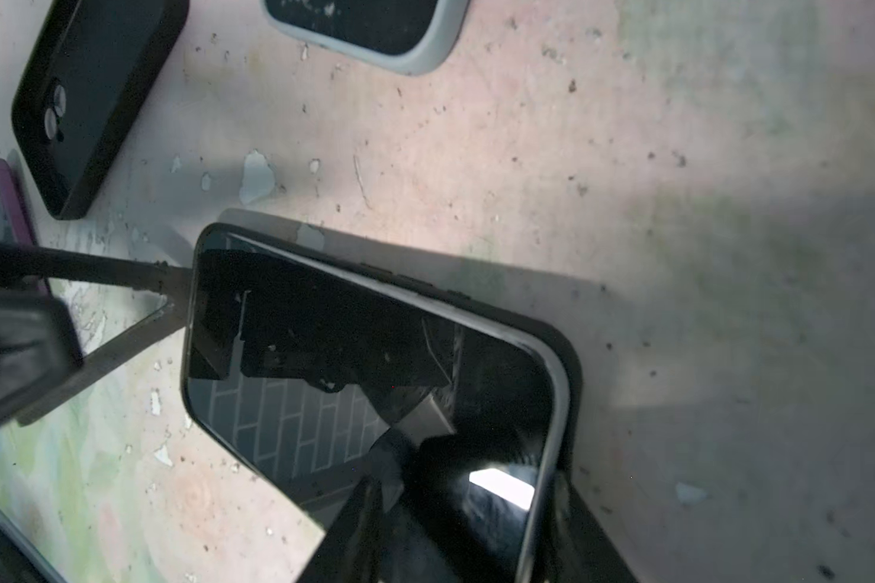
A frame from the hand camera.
Input: From the wrist camera view, how far is the black phone case at (110, 32) from the fingertips?
Output: The gap is 0.240 metres.
